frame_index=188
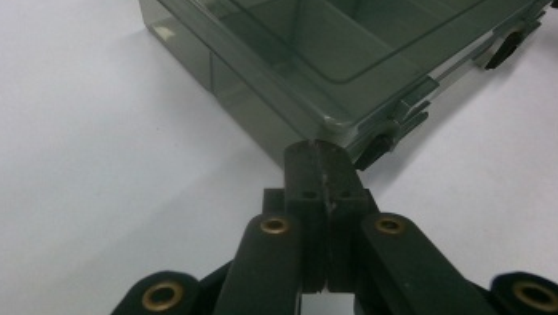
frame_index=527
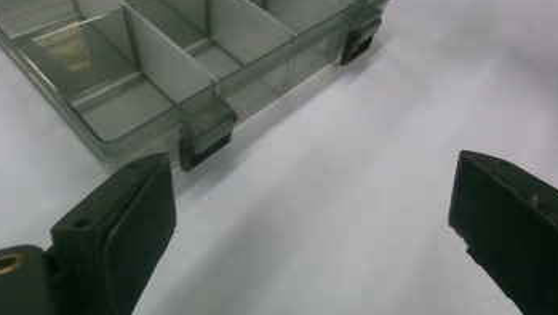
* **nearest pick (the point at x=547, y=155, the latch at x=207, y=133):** latch at x=207, y=133
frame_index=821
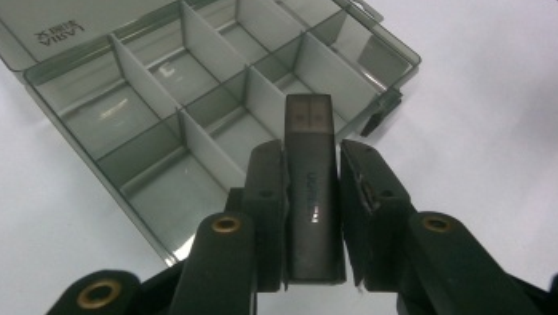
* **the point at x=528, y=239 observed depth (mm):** 234
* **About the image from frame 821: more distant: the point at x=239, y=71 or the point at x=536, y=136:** point at x=536, y=136
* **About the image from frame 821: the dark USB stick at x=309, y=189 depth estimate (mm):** 95
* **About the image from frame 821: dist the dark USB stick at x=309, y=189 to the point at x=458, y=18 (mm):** 317
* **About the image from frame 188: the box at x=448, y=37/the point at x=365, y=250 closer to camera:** point at x=365, y=250
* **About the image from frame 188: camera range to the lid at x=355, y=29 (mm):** 131
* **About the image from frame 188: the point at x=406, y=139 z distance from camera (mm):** 162
